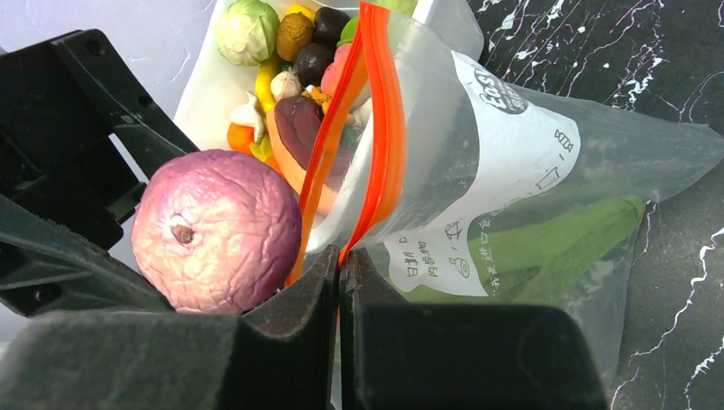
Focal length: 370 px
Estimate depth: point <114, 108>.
0.186 m
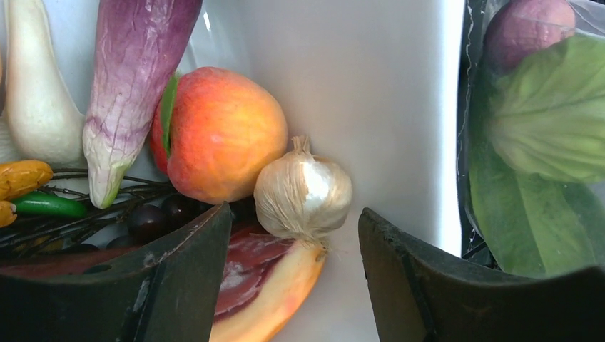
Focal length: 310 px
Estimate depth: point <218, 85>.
0.138 m
